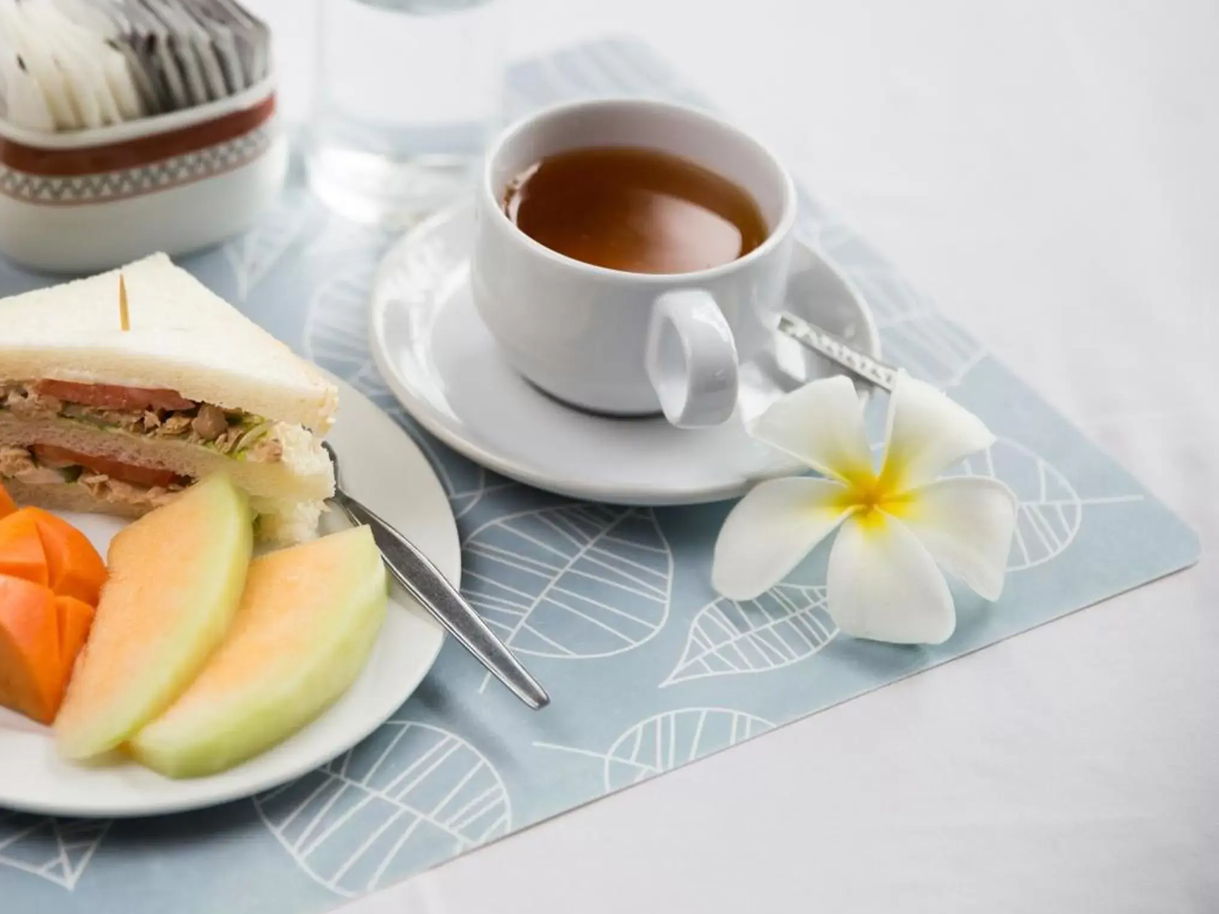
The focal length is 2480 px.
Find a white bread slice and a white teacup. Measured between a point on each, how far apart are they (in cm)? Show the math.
White bread slice: pixel (111, 353), depth ≈ 69.7 cm
White teacup: pixel (630, 309), depth ≈ 68.9 cm
Difference across the image ≈ 14.6 cm
Depth difference = 69.7 − 68.9 = 0.8 cm
Total distance = √(difference across the image² + depth difference²) = √(14.6² + 0.8²) = 14.6 cm
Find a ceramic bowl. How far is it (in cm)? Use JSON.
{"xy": [126, 182], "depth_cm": 78.1}
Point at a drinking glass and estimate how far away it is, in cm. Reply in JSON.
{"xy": [407, 48], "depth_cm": 84.7}
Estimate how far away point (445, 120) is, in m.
0.852
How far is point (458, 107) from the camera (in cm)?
85.2
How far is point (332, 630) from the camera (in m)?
0.635
